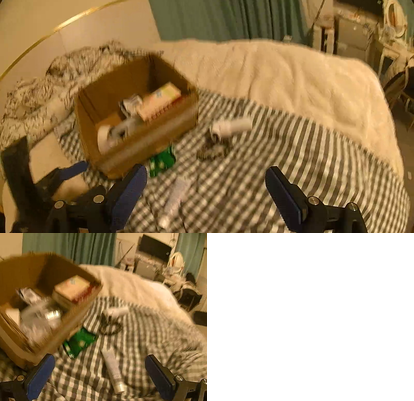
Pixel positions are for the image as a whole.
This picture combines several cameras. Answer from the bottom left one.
[INFO] Euclidean the tan medicine carton located at column 71, row 289–the green packet located at column 80, row 342: 12.7 cm.
[INFO] the checked cloth located at column 86, row 397 range from camera: 16.5 cm.
[INFO] estimated depth of the green packet located at column 80, row 342: 24.8 cm.
[INFO] the white tube located at column 114, row 371 or the tan medicine carton located at column 71, row 289 farther away: The tan medicine carton.
[INFO] the spot at pixel column 120, row 292 compared to the spot at pixel column 123, row 252, nearer: The spot at pixel column 120, row 292.
